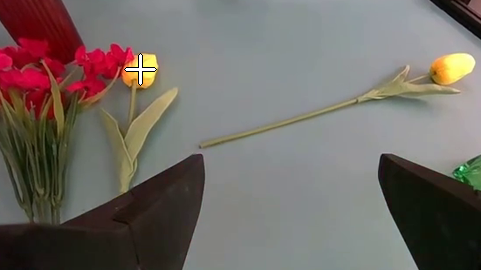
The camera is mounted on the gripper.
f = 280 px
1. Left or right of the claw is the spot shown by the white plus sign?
left
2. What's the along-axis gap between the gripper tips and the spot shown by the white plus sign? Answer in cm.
~19.3 cm
